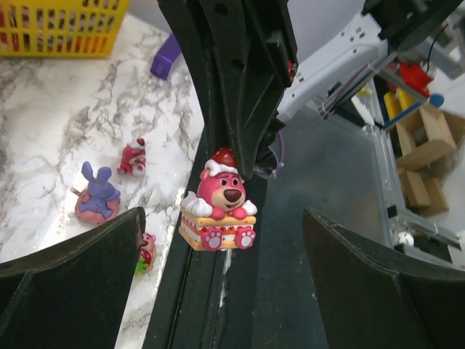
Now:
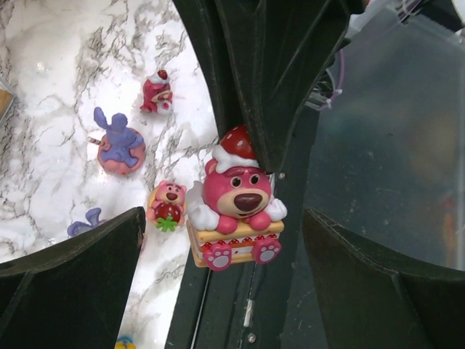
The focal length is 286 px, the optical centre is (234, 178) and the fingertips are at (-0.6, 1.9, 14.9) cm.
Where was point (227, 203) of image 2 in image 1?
[219, 195]
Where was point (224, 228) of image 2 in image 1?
[216, 215]
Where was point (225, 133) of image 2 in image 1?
[215, 151]
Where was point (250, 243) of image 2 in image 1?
[233, 231]
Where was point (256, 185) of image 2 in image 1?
[236, 185]
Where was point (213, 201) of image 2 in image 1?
[208, 196]
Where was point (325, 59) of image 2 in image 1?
[272, 112]
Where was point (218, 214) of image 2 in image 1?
[211, 206]
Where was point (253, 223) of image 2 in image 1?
[235, 214]
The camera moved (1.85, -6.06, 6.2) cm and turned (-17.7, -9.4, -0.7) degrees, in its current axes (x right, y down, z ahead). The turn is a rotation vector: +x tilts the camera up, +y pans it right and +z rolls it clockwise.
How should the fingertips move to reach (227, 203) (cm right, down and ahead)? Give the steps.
Match in image 1: (219, 195)
Lens distortion: small
With the camera's turn undone = (219, 195) rotated by (17.7, 9.4, 0.7) degrees = (267, 105)
Parallax in y = 105 - 203 = -98 px
Pixels from centre = 105 - 178 = -73 px
Depth = (focal length * move down - pixels from centre * move ahead) / parallax = (286 * (-6.06) - (-73) * 6.2) / (-98) = (-1733.16 - (-452.6)) / (-98) = -1280.56 / (-98) = 13.1 cm
Right of the camera = (x - centre x) * depth / focal length = (227 - 234) * 13.1 / 286 = -0.3 cm
Down from the camera = (y - centre y) * depth / focal length = (203 - 178) * 13.1 / 286 = 1.1 cm
Offset = (right, down, depth) - fingertips = (-0.3, 1.1, 13.1) - (-0.6, 1.9, 14.9) = (0.3, -0.8, -1.8) cm
Between the fingers? no
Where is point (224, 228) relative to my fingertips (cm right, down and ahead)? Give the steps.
Match in image 1: (216, 215)
Lens distortion: small
With the camera's turn undone = (216, 215) rotated by (17.7, 9.4, 0.7) degrees = (264, 126)
Parallax in y = 126 - 228 = -102 px
Pixels from centre = 126 - 178 = -52 px
Depth = (focal length * move down - pixels from centre * move ahead) / parallax = (286 * (-6.06) - (-52) * 6.2) / (-102) = (-1733.16 - (-322.4)) / (-102) = -1410.76 / (-102) = 13.8 cm
Right of the camera = (x - centre x) * depth / focal length = (224 - 234) * 13.8 / 286 = -0.5 cm
Down from the camera = (y - centre y) * depth / focal length = (228 - 178) * 13.8 / 286 = 2.4 cm
Offset = (right, down, depth) - fingertips = (-0.5, 2.4, 13.8) - (-0.6, 1.9, 14.9) = (0.1, 0.5, -1.1) cm
Between the fingers? yes
